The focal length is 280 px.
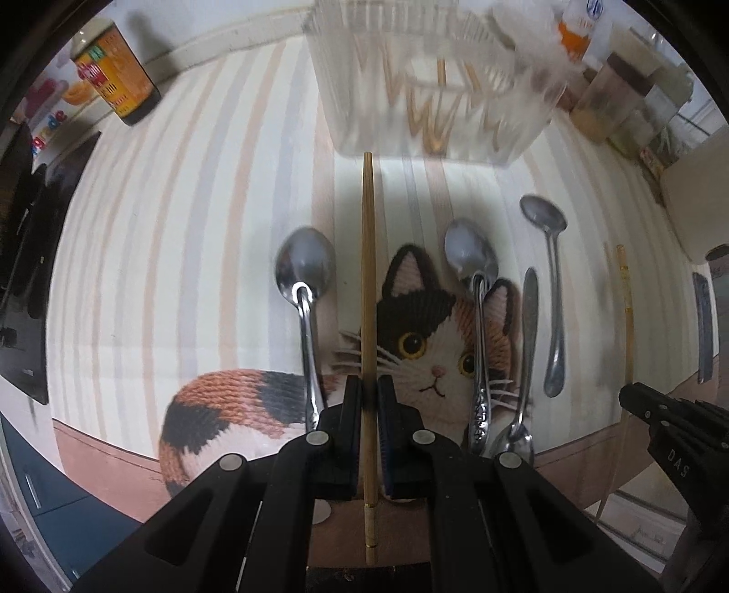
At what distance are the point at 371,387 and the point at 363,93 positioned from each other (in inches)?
6.09

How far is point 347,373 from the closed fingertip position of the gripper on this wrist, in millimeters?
33

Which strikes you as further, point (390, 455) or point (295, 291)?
point (295, 291)

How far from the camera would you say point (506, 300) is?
16.9 cm

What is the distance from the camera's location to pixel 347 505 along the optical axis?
14.8 cm

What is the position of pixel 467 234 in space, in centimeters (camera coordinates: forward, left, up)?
(17.5, -6.9, 5.0)

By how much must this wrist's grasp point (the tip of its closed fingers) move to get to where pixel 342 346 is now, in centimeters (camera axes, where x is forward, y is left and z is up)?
(3.4, 1.3, 1.3)

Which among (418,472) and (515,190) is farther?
(515,190)

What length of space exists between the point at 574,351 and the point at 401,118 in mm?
201

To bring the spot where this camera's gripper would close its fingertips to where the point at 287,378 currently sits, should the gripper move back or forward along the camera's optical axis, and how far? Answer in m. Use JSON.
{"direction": "forward", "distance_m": 0.030}

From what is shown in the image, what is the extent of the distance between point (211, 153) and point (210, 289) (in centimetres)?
12.9

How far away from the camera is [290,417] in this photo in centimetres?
15.7

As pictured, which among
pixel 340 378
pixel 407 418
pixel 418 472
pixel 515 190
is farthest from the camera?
pixel 515 190

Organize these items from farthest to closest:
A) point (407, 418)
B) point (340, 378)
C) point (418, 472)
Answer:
point (340, 378) → point (407, 418) → point (418, 472)

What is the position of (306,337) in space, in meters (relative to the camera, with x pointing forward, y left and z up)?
(0.163, 0.035, -0.017)

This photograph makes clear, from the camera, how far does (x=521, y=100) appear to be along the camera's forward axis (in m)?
0.109

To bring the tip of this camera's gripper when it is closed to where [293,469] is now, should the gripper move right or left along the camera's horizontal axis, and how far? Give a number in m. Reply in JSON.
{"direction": "left", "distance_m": 0.018}

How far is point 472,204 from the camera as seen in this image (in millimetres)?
180

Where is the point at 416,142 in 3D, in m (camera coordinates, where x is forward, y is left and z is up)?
(0.167, -0.035, 0.116)

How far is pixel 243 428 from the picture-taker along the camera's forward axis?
0.508 feet

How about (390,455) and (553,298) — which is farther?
(553,298)

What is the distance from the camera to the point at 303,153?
7.38 inches

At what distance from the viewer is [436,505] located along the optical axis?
1.89 inches

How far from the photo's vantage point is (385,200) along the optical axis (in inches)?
7.09

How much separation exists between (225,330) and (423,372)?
129 millimetres

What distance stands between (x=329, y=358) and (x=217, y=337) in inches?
3.01

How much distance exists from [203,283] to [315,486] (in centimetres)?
16.1
